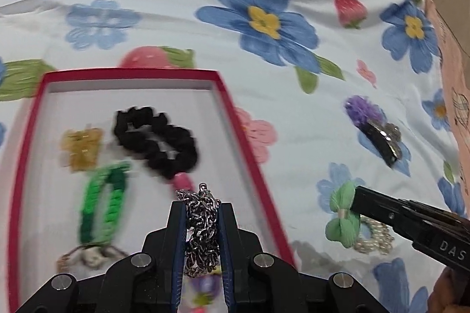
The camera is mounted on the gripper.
**I want to know how far the black scrunchie near 156,141 is from the camera. (in m)**
0.244

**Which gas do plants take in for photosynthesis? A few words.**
Carbon dioxide

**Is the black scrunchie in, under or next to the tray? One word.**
In

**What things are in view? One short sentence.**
A red-edged tray holding hair accessories and a silvery chain, with more accessories beside it on a floral cloth and a black gripper in front.

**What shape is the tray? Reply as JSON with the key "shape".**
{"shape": "rectangular"}

**Which one is closer to the lens, the red-rimmed tray near 234,162 or the object near 363,111, in this image?**
red-rimmed tray

